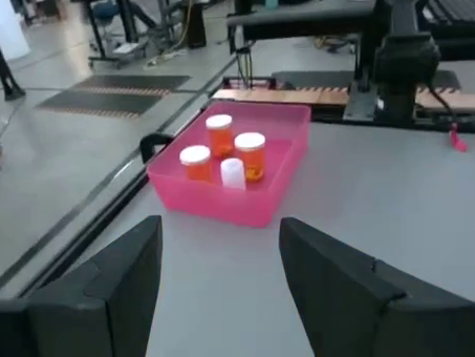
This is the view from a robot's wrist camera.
For alignment with the pink bin located at (257, 193), the direction of travel is right.
Projected onto the approach axis, the distance from the fingertips to the pink bin located at (257, 193) comes to 282mm.
